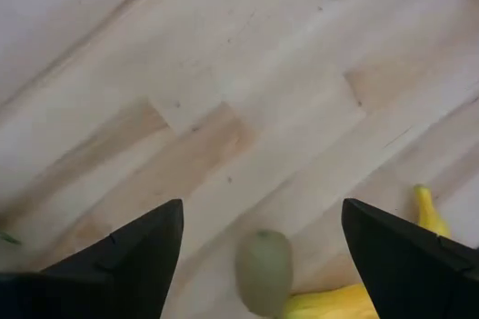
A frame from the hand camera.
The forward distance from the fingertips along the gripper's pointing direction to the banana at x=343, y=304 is 10.1 cm.
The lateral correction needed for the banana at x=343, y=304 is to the right.
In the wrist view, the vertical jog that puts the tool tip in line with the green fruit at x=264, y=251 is 8.7 cm down.
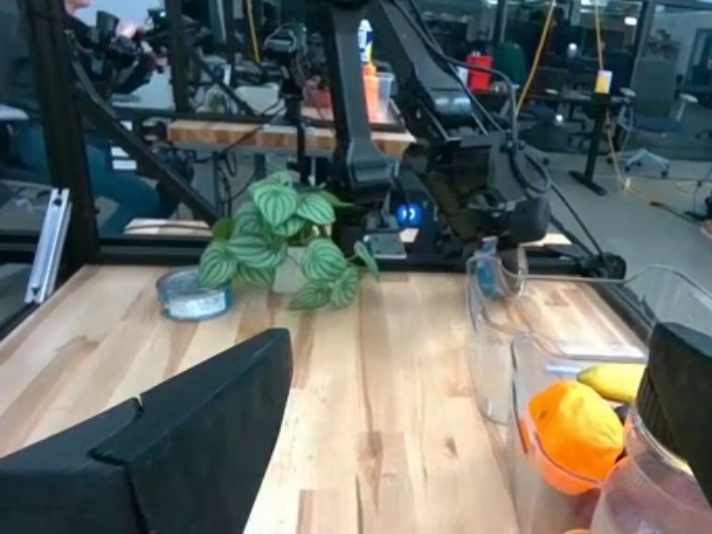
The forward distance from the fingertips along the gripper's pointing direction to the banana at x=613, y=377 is 28.4 cm.
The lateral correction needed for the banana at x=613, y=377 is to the right.
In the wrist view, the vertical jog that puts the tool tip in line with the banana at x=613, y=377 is 18.3 cm down.
